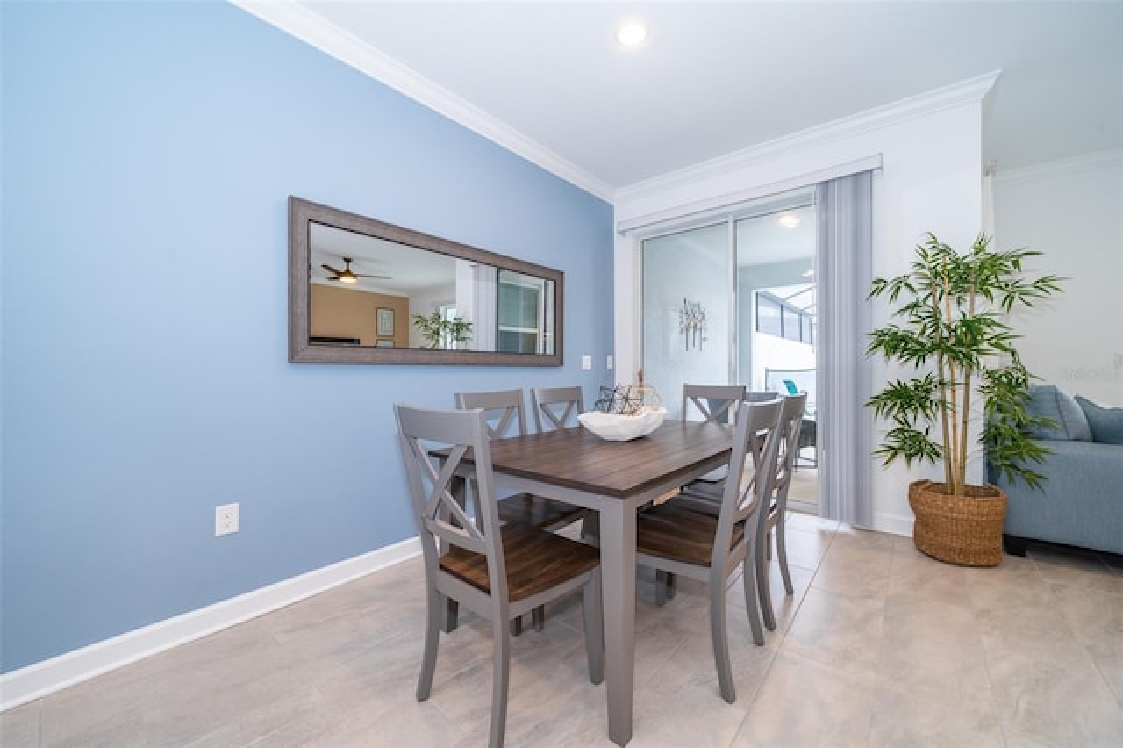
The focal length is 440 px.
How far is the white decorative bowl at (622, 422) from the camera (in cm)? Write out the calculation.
Edges: (577, 419), (666, 414)
Physical size ≈ 37.3 cm
Apparent size = √((666 − 577)² + (419 − 414)²) = 89 px
Depth = focal length × physical size / apparent size = 440 × 37.3 / 89 = 184.4 cm
